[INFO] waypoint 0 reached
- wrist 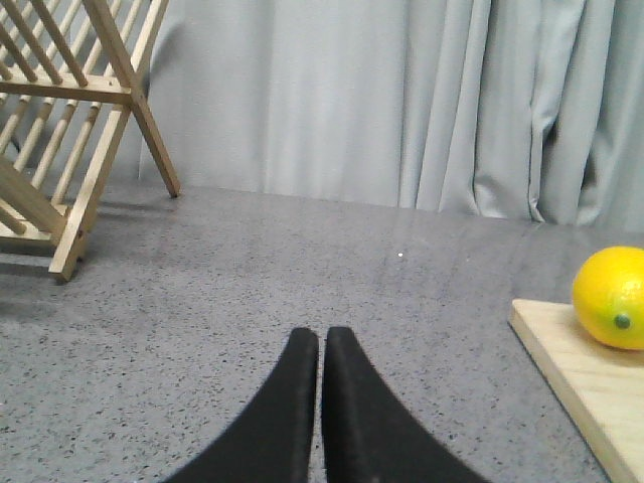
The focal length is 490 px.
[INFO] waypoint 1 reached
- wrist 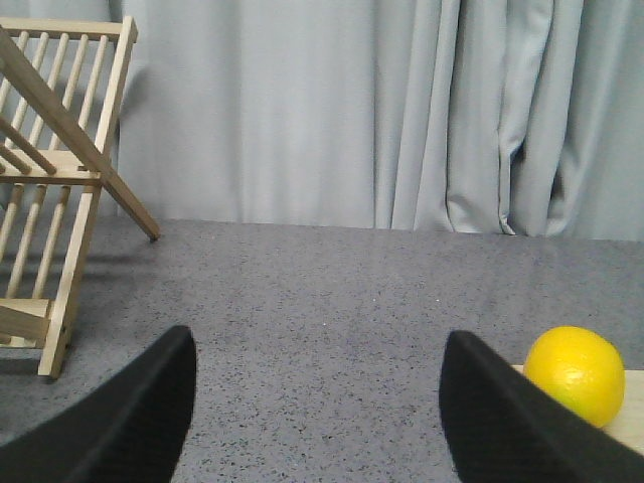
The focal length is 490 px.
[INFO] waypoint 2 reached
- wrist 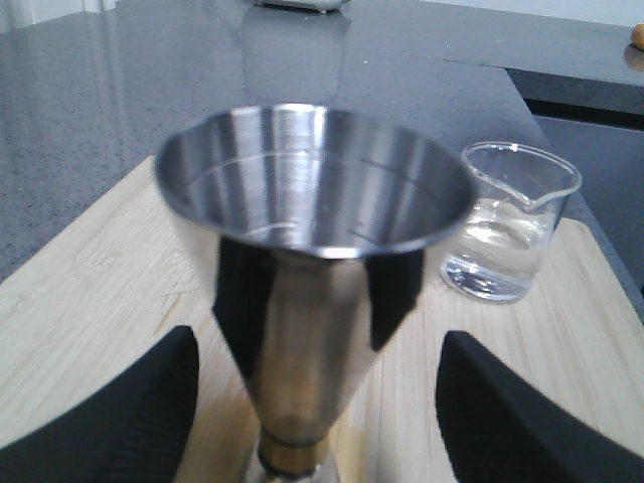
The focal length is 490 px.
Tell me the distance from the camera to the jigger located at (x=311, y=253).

0.055 meters

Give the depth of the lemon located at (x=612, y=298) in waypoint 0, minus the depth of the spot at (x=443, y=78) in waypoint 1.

-0.329 meters

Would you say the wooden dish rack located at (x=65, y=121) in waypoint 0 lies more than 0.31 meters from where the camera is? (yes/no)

yes

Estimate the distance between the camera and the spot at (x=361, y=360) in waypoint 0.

0.095 meters

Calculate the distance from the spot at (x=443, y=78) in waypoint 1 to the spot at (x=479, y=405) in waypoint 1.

0.598 meters

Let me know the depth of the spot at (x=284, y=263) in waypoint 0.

0.470 meters

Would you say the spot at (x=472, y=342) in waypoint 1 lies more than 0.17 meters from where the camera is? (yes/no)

no

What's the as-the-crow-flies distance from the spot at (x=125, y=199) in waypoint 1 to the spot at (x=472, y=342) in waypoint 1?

0.494 meters

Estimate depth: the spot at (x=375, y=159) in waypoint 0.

0.697 meters

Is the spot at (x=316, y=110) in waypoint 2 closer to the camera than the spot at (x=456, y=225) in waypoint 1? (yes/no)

yes

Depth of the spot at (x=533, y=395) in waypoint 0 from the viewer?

0.306 meters

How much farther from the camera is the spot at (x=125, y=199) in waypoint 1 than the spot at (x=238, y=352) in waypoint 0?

0.216 meters

